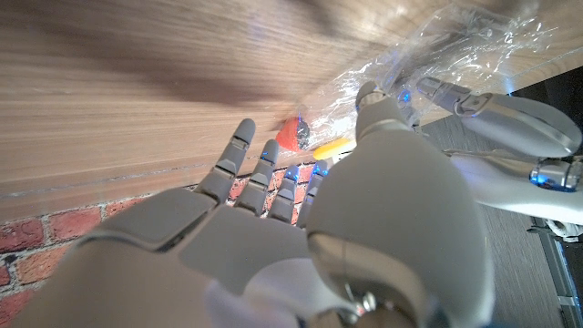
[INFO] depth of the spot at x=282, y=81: 0.174 meters
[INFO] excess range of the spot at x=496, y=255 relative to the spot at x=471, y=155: 1.276 meters
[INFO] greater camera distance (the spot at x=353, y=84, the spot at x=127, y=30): The spot at x=353, y=84
